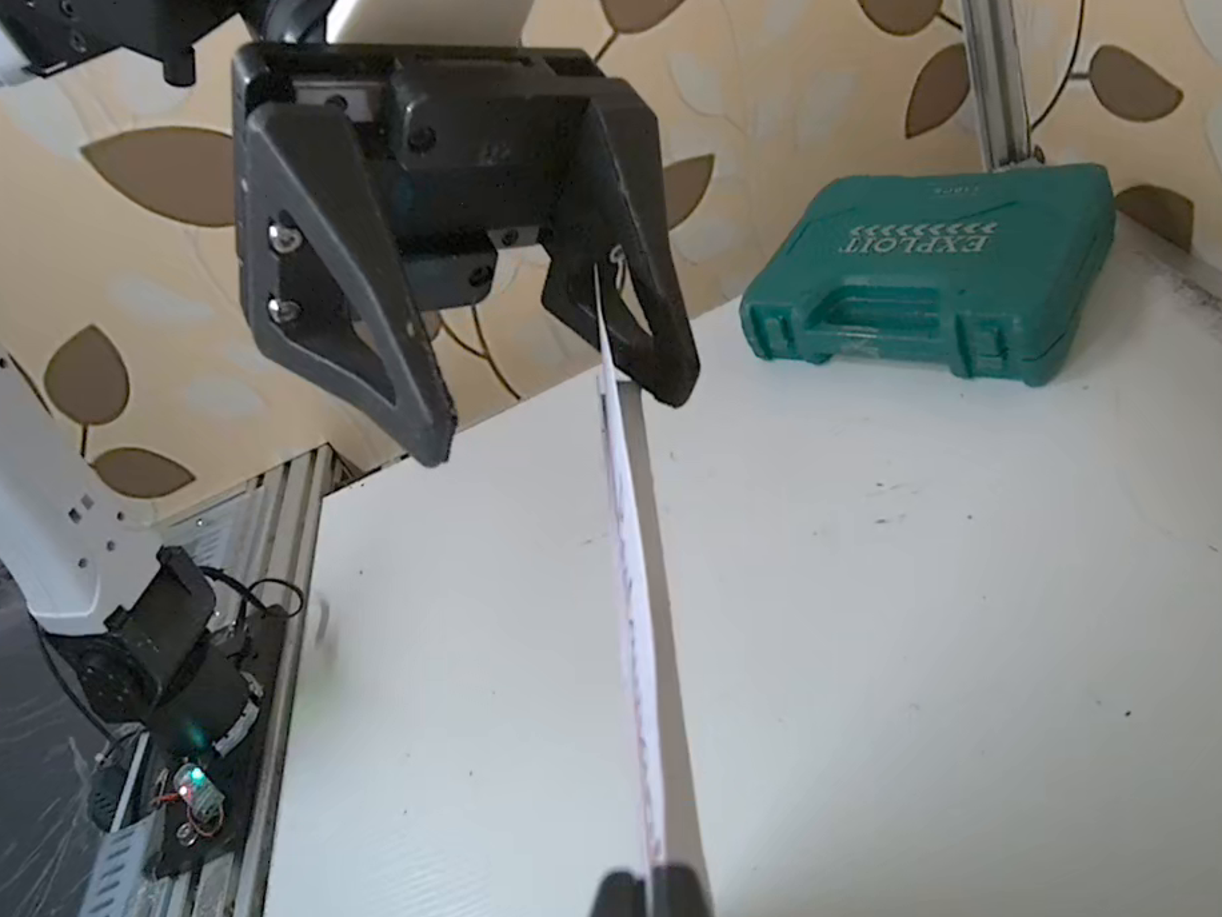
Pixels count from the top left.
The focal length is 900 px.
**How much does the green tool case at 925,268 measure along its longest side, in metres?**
0.237 m

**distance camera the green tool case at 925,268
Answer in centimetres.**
64.9 cm

